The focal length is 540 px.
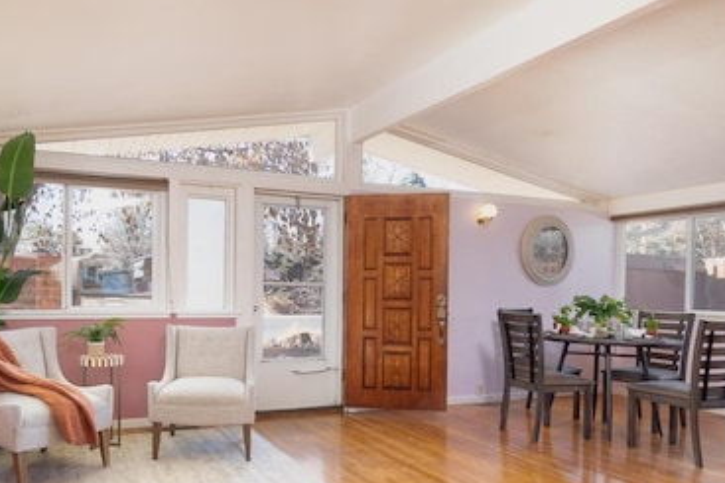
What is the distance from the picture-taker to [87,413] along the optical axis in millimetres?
2723

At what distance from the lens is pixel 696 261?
6017 millimetres

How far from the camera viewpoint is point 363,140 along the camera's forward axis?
5153 mm

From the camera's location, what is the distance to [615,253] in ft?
21.9

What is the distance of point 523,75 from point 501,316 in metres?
1.81

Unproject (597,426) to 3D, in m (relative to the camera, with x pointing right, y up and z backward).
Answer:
(1.89, -1.54, -4.74)

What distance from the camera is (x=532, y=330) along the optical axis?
4.30 meters

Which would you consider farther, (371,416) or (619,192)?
(619,192)

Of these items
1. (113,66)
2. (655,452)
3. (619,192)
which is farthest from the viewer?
(619,192)

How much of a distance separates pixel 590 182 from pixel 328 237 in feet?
9.58

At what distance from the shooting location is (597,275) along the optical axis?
21.4 feet

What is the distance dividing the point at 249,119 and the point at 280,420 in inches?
103

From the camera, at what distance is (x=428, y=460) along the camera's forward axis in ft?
11.7

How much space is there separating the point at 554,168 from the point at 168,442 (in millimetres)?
4593

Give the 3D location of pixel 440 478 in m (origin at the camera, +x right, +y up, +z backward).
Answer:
(0.45, -1.41, -3.24)

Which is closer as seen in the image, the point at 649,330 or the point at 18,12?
the point at 18,12

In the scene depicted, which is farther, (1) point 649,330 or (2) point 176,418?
(1) point 649,330

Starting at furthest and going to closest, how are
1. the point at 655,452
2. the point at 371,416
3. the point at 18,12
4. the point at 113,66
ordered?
the point at 371,416 → the point at 655,452 → the point at 113,66 → the point at 18,12

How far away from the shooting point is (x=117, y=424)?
377cm

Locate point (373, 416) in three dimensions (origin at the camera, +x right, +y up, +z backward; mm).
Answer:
(76, -1564, -4781)

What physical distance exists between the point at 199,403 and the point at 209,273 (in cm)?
150

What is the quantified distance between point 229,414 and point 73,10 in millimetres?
2377

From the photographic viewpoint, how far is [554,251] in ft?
20.4
